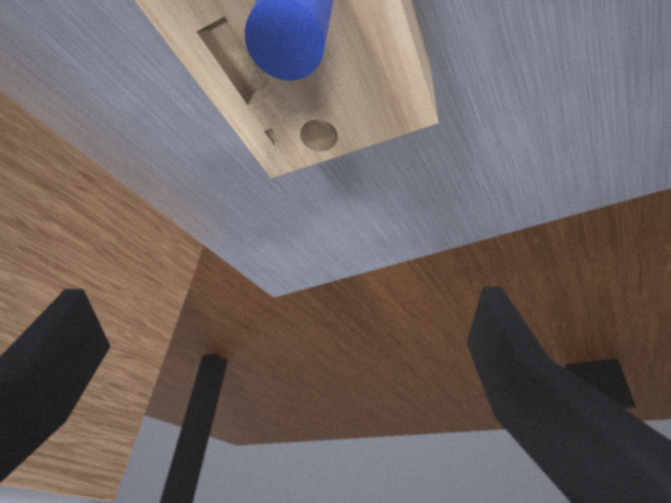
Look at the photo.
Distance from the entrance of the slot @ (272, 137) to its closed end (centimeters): 0.3
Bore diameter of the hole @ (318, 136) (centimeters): 2.6
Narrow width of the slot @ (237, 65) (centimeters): 2.0
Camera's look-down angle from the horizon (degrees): 37
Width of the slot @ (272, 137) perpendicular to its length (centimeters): 0.6
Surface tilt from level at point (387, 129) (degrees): 0
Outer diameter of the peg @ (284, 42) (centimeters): 3.3
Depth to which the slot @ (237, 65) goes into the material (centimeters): 1.5
